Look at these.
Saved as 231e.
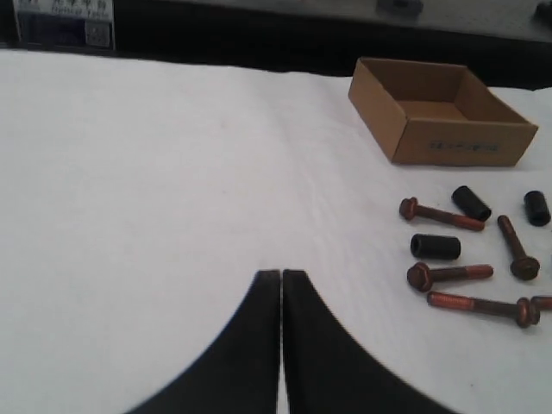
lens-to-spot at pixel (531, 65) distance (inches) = 27.5
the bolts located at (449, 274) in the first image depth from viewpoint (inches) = 12.5
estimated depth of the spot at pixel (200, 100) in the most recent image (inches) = 19.2
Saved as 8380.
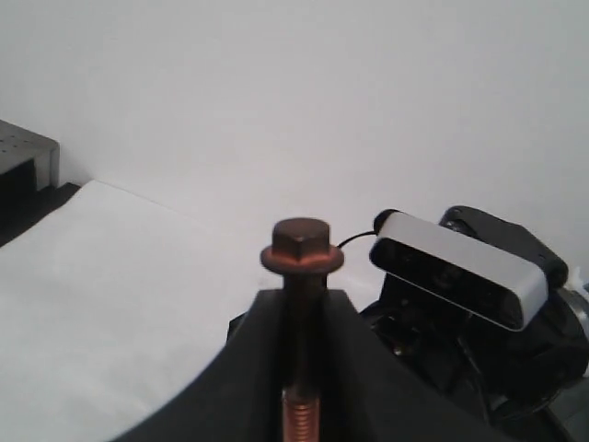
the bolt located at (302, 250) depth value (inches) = 4.0
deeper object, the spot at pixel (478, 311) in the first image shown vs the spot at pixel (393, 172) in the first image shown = spot at pixel (393, 172) in the first image shown
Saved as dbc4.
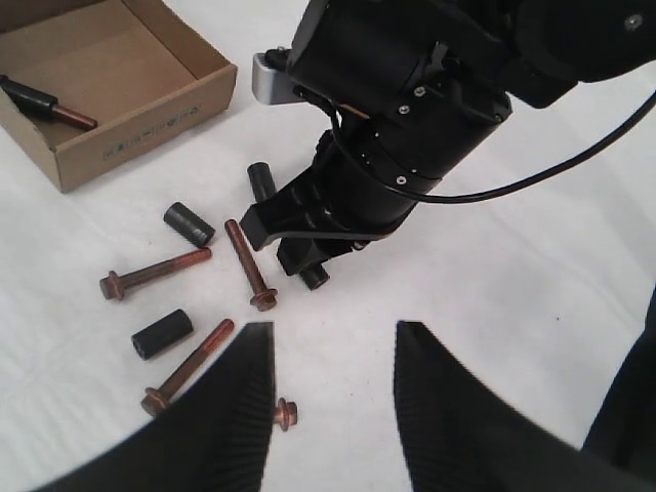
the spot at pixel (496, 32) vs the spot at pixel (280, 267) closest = spot at pixel (496, 32)
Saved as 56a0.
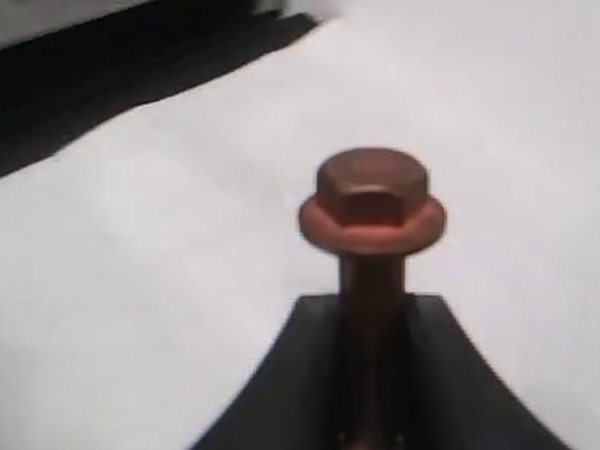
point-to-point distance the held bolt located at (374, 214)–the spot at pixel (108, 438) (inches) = 16.5
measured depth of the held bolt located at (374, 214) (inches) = 3.7
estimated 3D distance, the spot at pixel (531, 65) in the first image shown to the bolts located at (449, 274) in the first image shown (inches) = 21.5
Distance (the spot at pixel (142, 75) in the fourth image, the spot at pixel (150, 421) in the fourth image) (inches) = 12.5
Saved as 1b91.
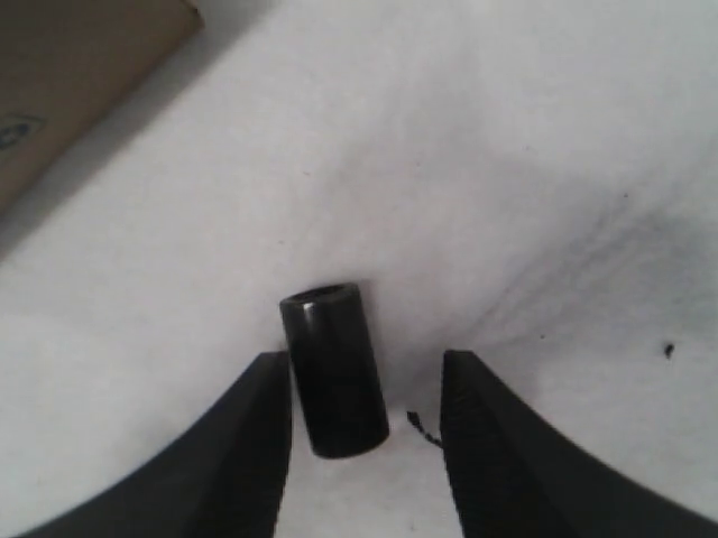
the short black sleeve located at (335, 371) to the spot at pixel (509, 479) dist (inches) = 2.1
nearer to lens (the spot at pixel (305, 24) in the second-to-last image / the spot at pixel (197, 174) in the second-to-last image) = spot at pixel (197, 174) in the second-to-last image
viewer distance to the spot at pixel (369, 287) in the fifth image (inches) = 5.2
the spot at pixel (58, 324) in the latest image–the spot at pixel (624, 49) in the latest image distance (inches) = 5.7
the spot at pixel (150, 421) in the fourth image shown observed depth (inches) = 19.3
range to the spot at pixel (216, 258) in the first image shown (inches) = 12.6
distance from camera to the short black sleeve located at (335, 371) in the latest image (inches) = 4.8
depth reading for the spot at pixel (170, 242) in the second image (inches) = 29.1
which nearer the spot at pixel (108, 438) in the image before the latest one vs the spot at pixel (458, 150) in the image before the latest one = spot at pixel (108, 438) in the image before the latest one
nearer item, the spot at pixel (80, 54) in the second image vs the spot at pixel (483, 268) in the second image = spot at pixel (483, 268) in the second image
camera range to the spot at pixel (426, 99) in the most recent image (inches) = 4.9
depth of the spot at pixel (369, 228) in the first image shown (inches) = 14.2
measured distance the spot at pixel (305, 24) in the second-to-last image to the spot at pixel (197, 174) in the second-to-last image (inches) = 10.6
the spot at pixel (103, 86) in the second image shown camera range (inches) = 28.1
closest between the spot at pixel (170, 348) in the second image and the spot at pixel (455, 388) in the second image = spot at pixel (455, 388) in the second image
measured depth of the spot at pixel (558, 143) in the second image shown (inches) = 24.0
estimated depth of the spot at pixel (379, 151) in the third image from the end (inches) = 9.5
